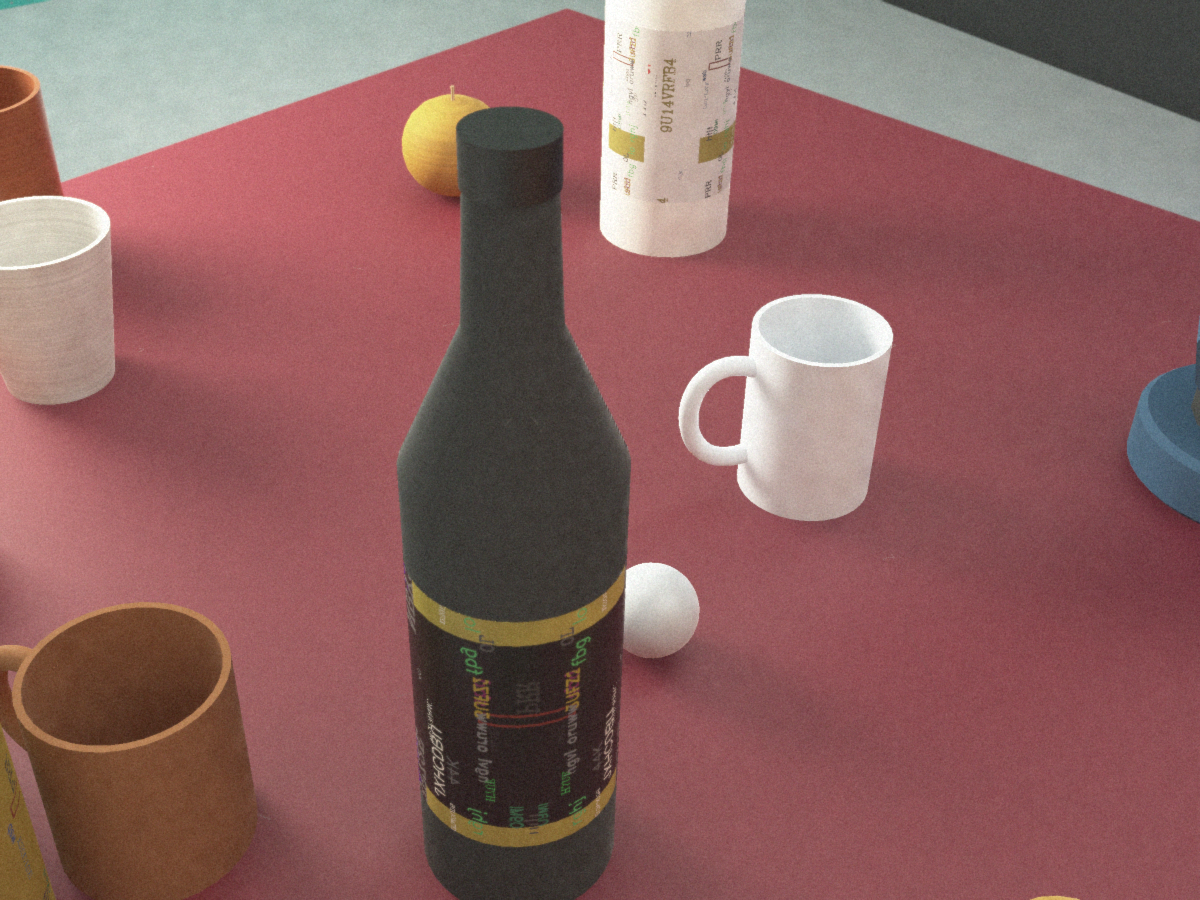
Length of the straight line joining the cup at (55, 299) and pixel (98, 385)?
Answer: About 3 inches
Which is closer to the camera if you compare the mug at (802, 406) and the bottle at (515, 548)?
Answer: The bottle
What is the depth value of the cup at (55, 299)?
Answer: About 30 inches
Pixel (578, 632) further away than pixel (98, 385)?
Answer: No
